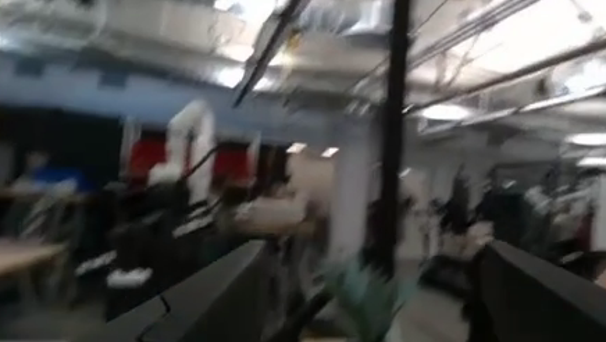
what depth is the surface at 150,287 at
Tell me briefly. Answer: 2.2 feet from the camera.
What is the distance between the camera and the surface at 352,188? Tell me briefly. Answer: I'd say 15.6 feet.
Please report the distance between the lens and the surface at 195,84. Tell me briefly. Answer: Close to 15.7 feet.
